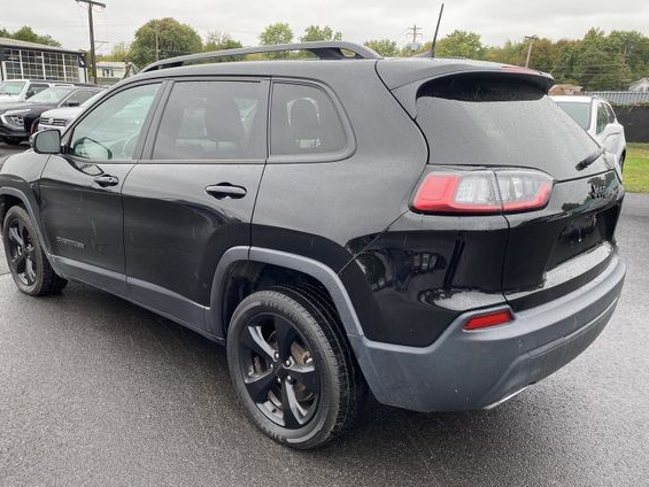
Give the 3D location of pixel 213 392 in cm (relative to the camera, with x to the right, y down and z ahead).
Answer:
(-62, 83, 309)

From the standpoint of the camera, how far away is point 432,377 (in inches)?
82.2

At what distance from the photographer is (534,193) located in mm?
2092

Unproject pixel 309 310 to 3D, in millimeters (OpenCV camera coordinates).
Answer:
(-64, 288, 2383)

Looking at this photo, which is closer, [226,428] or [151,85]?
[226,428]

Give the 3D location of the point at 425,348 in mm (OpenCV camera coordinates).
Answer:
(376, 391, 2065)

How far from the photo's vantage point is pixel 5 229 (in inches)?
179

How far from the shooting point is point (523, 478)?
7.91 ft

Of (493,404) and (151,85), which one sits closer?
(493,404)

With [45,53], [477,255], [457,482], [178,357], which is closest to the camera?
[477,255]

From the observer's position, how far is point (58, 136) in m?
3.81

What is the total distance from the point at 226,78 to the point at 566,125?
172 cm

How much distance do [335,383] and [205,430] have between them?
0.82m

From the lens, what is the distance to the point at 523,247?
6.75 feet

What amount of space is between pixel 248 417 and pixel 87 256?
5.43 feet

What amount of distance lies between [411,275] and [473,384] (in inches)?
18.5

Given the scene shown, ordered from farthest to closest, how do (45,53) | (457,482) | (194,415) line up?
(45,53)
(194,415)
(457,482)

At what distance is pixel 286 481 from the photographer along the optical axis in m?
2.37

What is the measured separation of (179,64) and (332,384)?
225cm

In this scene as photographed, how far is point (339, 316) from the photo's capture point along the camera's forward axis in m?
2.33

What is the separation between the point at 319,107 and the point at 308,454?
5.18 ft

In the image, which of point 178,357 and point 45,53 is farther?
point 45,53

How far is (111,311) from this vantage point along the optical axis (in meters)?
4.21
